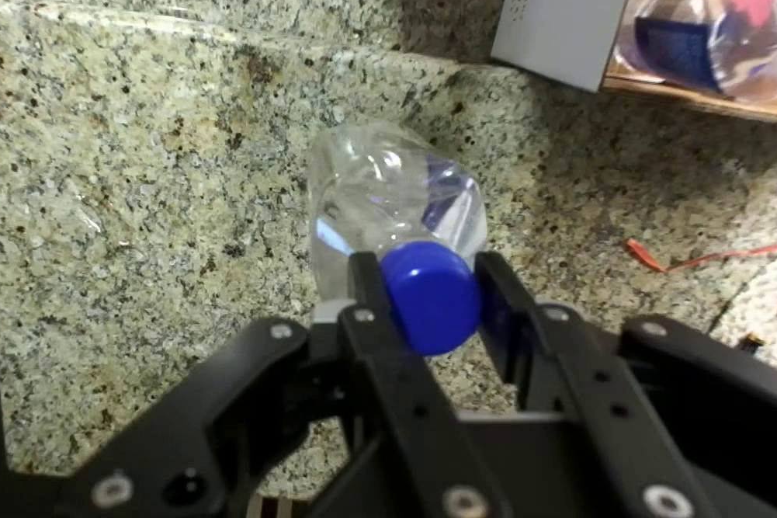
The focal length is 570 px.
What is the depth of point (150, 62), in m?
0.46
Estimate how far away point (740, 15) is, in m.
0.28
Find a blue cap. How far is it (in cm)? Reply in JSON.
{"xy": [433, 287], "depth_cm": 15.6}
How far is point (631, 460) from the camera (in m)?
0.08
